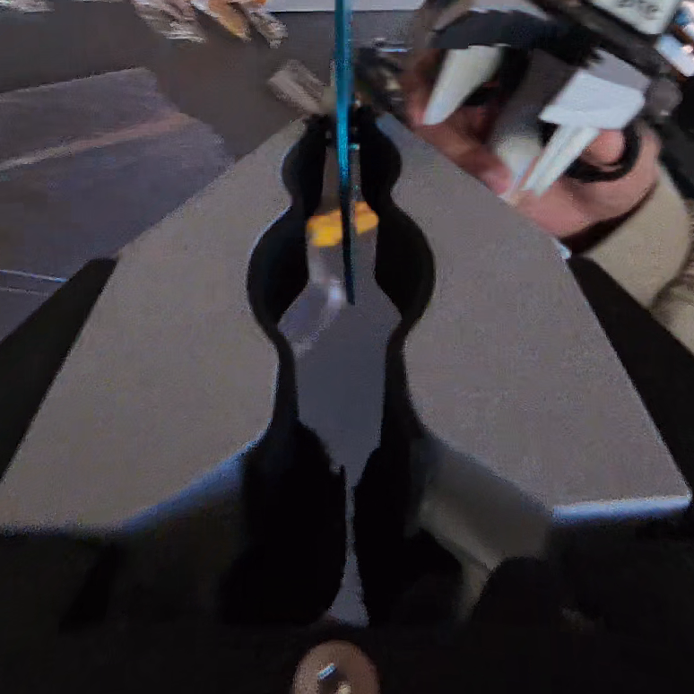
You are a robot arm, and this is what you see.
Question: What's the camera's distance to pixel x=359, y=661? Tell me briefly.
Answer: Looks like 58 millimetres.

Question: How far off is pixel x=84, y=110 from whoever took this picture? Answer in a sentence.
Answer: The depth is 325 millimetres.

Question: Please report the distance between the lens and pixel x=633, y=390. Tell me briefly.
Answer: 79 millimetres from the camera.

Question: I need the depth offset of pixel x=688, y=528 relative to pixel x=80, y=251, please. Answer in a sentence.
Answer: I'd say -214 millimetres.

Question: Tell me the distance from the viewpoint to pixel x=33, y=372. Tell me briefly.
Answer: Estimated at 81 millimetres.

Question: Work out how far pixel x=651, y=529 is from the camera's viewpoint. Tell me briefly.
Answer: 69 millimetres or so.

